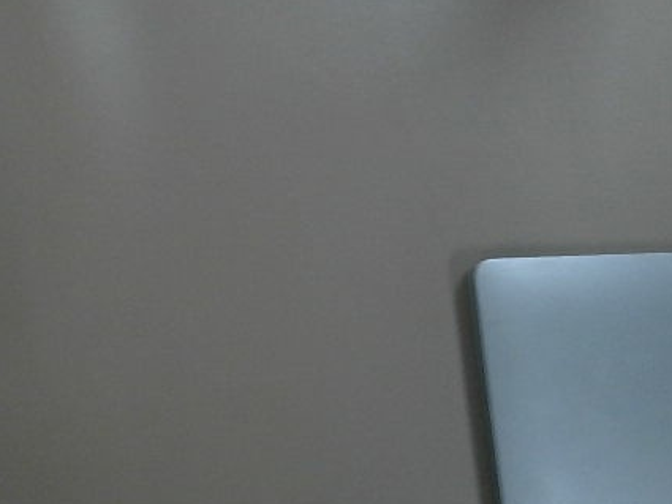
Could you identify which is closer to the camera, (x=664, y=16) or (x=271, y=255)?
(x=271, y=255)

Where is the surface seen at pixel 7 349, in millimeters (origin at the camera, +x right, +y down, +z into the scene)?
(-160, 48, 367)

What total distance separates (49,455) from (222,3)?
256 millimetres

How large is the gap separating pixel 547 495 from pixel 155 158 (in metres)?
0.276

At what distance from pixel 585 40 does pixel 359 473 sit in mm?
292

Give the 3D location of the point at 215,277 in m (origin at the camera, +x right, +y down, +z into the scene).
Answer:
(-0.063, 0.013, 0.389)

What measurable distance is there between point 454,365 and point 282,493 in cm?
11.3

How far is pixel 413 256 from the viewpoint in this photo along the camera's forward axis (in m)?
0.407

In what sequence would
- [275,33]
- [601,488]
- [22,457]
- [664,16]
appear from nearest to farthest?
[22,457] < [601,488] < [275,33] < [664,16]

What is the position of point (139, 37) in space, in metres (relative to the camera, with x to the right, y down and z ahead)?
(-0.106, -0.117, 0.409)

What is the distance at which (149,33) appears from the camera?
410 millimetres

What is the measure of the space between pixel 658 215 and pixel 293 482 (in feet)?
0.871

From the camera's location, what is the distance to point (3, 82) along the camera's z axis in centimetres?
39.3

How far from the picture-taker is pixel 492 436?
15.41 inches

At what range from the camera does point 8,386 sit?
36.3cm

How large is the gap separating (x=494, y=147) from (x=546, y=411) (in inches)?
6.03

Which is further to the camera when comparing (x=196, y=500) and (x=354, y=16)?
(x=354, y=16)

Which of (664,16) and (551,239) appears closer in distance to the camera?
(551,239)

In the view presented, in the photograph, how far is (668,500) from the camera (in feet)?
1.298

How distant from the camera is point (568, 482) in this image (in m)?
0.391

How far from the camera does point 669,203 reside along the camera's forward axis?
17.25 inches

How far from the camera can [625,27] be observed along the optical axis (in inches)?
17.88

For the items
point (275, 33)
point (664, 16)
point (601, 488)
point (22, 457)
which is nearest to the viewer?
point (22, 457)
